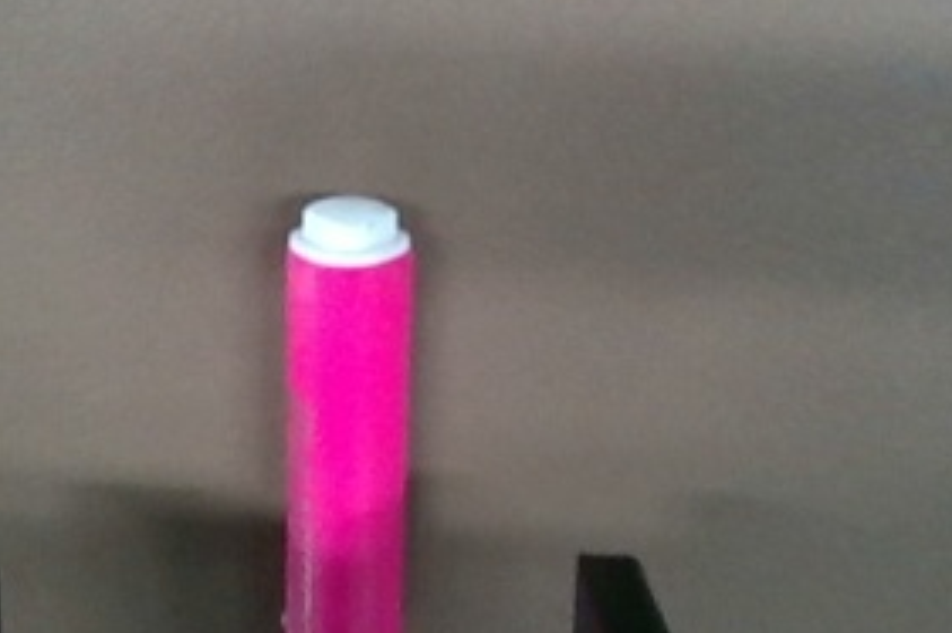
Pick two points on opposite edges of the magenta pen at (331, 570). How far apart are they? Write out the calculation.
True span ≈ 1.5 cm
Edges: (289, 570), (401, 570)
Span in the image = 401 - 289 = 112 px
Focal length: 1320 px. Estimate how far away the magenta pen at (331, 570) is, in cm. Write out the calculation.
Depth = focal length × true span / span in the image = 1320 × 1.5 / 112 = 17.7 cm
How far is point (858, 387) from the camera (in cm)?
17.7
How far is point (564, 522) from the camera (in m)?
0.18
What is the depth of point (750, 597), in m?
0.18
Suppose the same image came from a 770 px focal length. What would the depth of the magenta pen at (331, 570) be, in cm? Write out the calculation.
Depth = focal length × true span / span in the image = 770 × 1.5 / 112 = 10.3 cm
